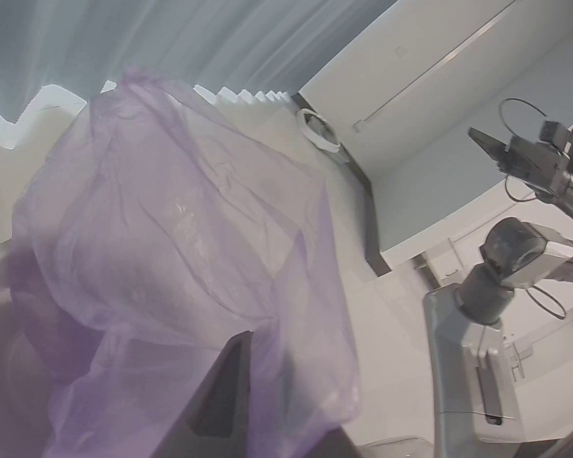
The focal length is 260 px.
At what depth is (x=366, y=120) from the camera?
2008 millimetres

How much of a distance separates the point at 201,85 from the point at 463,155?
1560 mm

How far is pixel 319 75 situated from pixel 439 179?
126.4 cm

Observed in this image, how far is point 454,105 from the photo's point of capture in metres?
1.740

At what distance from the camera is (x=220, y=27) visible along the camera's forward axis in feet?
2.022

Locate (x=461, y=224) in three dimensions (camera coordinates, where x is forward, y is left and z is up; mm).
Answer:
(1154, -867, 9)

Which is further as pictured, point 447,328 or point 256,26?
point 256,26

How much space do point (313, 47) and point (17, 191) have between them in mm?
1591

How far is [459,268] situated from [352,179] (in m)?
1.351

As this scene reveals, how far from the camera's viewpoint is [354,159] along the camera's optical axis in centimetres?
219.5

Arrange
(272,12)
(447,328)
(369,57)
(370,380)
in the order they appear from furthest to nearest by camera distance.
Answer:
(369,57), (370,380), (272,12), (447,328)

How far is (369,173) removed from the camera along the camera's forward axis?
7.275 ft

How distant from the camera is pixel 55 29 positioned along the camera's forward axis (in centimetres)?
26.5

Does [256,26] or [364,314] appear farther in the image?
[364,314]

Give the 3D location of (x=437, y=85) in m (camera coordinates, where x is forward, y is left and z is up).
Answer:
(1.713, -1.236, 1.100)

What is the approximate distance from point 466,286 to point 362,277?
2.947 ft

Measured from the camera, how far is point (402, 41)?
162.6 centimetres

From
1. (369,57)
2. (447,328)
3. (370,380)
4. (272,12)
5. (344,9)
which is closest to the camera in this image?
(447,328)

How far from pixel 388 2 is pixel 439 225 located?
161.0 cm

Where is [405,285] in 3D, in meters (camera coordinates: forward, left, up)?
(1.734, -0.840, -0.400)

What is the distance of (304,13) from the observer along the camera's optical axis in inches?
33.92

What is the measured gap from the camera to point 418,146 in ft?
6.500
